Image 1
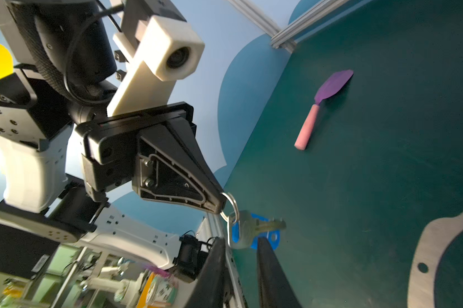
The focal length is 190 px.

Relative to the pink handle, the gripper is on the left.
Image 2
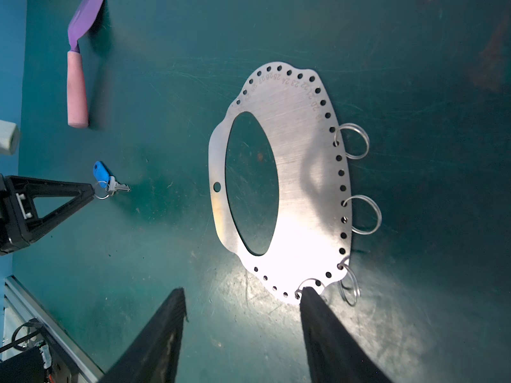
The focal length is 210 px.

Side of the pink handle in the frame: left.
